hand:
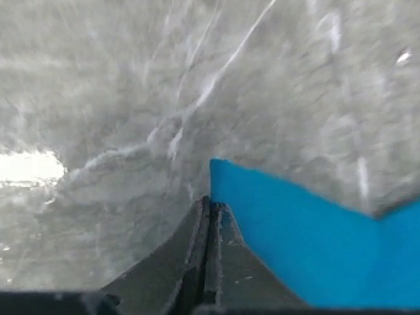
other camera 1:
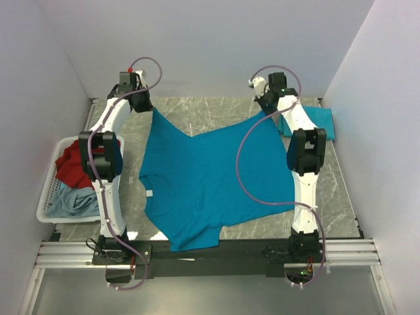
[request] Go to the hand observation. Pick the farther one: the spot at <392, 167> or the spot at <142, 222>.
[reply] The spot at <392, 167>.
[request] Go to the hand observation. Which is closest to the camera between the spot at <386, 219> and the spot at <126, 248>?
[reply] The spot at <126, 248>.
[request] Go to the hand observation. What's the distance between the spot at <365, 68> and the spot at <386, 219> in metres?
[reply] 0.115 metres.
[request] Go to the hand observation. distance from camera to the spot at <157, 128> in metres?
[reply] 0.317 metres.
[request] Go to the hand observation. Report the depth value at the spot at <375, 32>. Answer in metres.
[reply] 0.358 metres.
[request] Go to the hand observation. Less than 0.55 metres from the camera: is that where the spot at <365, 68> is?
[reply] Yes.
